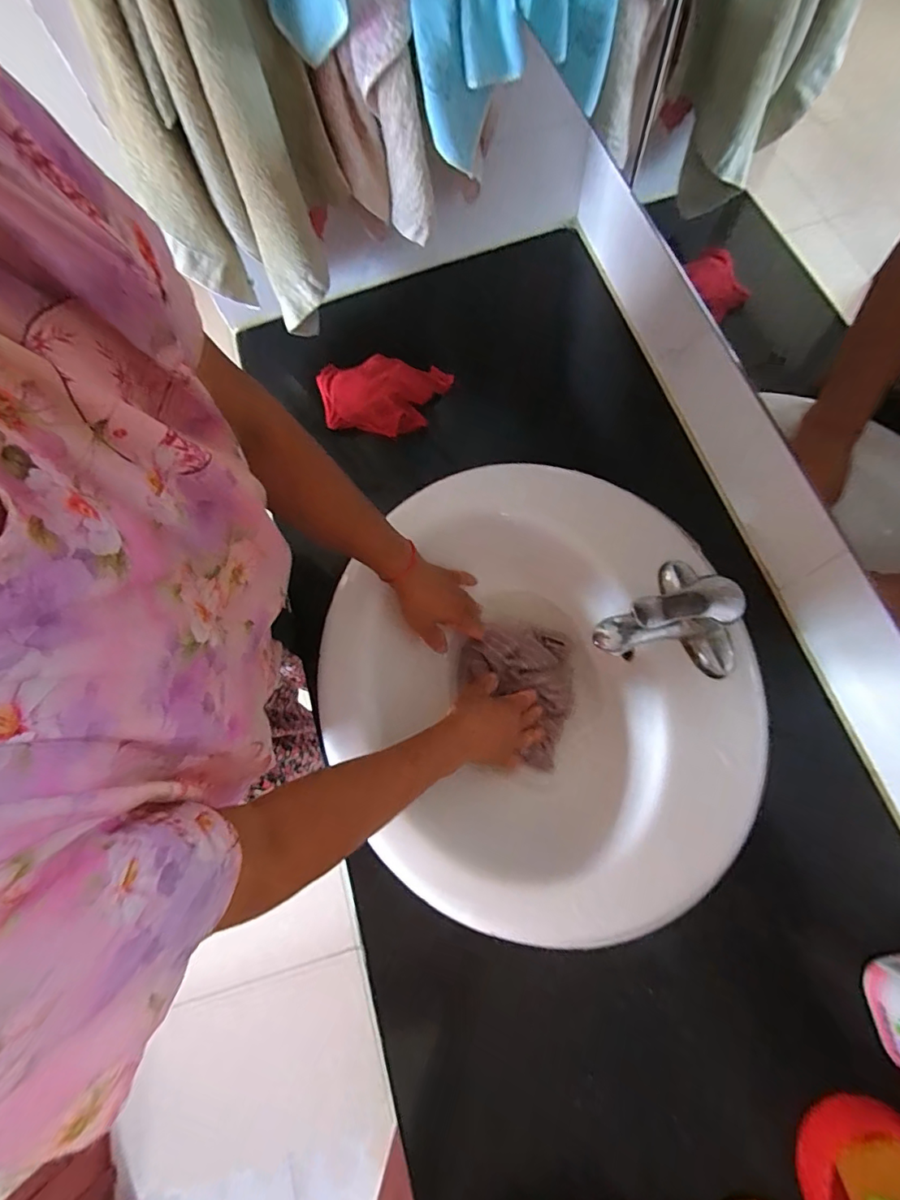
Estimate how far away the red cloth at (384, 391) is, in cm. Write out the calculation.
Edges: (316, 376), (447, 392)
True size ≈ 16.9 cm
Apparent size = √((447 − 316)² + (392 − 376)²) = 132 px
Focal length ≈ 500 px
Distance = focal length × true size / apparent size = 500 × 16.9 / 132 = 64.0 cm
